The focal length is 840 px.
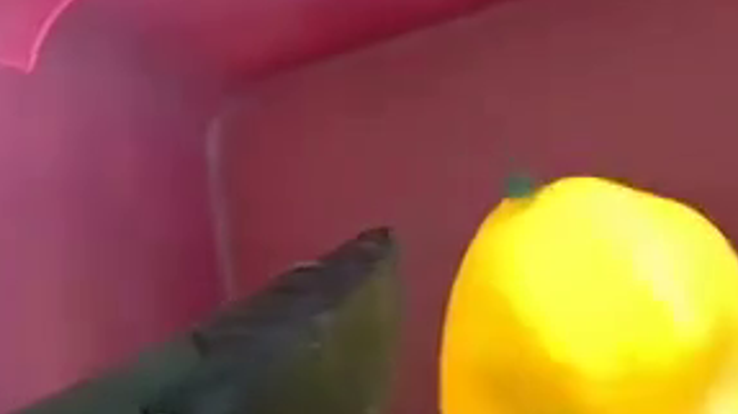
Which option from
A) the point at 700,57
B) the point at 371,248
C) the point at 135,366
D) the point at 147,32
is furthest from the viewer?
the point at 147,32

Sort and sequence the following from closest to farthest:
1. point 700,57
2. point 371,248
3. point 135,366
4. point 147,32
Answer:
point 135,366
point 371,248
point 700,57
point 147,32

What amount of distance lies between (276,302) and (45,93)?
9.2 centimetres

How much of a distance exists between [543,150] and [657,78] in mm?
27

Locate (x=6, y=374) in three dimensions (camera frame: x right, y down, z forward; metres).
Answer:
(-0.055, 0.025, 0.148)

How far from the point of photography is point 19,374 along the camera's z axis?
150 mm

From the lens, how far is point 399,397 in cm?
16.7

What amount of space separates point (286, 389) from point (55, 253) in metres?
0.094

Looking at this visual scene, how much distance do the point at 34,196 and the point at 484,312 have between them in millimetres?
88

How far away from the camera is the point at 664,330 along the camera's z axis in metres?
0.100

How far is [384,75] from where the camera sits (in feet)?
0.589

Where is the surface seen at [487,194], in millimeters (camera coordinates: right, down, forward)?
(24, -3, 166)

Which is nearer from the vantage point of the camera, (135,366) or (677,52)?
(135,366)

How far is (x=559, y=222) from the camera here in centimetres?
11.0

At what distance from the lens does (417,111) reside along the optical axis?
0.575 feet

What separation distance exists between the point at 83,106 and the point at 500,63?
8.0 centimetres

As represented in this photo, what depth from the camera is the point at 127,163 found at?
17.9cm

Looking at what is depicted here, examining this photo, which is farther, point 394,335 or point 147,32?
point 147,32

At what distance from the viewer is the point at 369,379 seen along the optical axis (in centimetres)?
9.9

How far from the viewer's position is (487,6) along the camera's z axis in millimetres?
171

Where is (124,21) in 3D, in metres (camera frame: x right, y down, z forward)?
(-0.045, -0.036, 0.170)

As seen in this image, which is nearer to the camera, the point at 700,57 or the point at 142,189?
the point at 700,57

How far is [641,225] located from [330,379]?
46 millimetres
